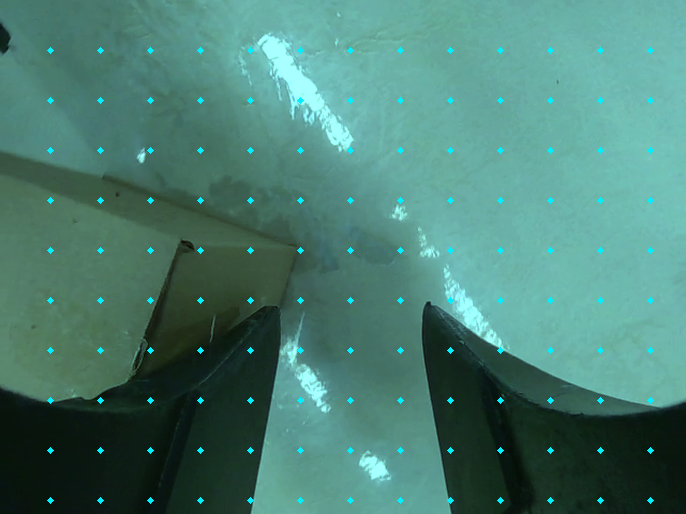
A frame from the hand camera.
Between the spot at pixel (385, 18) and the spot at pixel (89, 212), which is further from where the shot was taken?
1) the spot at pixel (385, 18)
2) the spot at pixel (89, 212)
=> 1
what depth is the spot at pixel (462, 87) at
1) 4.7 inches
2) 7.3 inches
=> 2
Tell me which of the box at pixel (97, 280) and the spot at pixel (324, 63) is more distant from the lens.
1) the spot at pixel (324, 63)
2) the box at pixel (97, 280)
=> 1
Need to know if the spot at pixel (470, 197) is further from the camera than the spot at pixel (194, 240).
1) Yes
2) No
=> 1
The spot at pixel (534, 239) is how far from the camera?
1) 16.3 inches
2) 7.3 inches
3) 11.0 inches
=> 2
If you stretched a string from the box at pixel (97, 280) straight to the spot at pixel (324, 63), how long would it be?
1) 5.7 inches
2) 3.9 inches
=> 1
